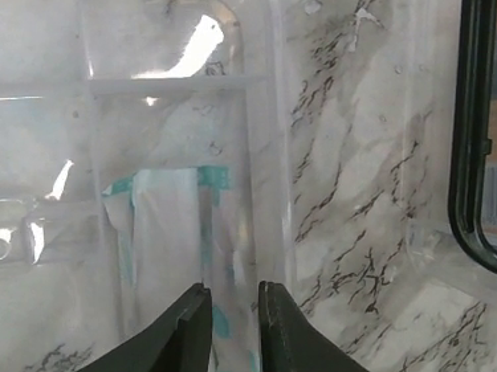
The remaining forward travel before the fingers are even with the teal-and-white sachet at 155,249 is 2.5 centimetres.
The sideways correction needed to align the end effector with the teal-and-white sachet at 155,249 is 2.7 centimetres to the left.
